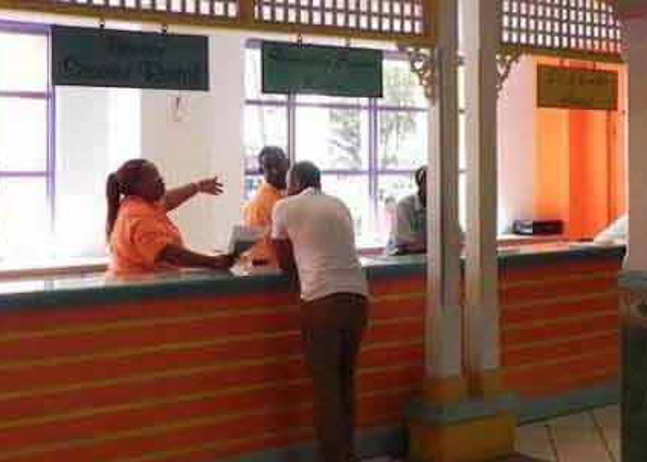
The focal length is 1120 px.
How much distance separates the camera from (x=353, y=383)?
16.9ft

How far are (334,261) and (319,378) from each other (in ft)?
1.75

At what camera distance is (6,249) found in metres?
8.88

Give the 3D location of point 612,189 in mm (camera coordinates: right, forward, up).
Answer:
(2943, 11424, 421)

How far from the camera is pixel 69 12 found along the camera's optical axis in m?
4.47

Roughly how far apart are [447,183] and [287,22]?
3.86 ft

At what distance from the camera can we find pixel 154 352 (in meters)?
4.95

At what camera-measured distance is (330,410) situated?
198 inches

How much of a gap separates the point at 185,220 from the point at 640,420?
16.2 feet

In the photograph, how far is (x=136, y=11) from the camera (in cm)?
467

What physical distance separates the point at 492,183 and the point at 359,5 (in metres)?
1.17

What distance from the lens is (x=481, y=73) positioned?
5.77 meters

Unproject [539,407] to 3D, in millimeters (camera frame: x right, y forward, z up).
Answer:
(1259, 6569, -1032)

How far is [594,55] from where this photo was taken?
21.3 feet

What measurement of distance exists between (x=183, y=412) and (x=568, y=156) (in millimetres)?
7268

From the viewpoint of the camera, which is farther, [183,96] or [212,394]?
[183,96]

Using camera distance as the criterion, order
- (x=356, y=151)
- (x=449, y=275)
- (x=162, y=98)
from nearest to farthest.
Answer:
(x=449, y=275), (x=162, y=98), (x=356, y=151)

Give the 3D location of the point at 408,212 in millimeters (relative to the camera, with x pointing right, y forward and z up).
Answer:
(518, 6849, 113)

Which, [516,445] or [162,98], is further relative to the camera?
[162,98]

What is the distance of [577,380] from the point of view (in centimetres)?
683

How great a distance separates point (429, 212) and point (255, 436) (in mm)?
1428

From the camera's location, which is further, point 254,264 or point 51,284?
point 254,264

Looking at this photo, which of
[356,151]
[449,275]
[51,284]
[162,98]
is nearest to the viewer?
[51,284]
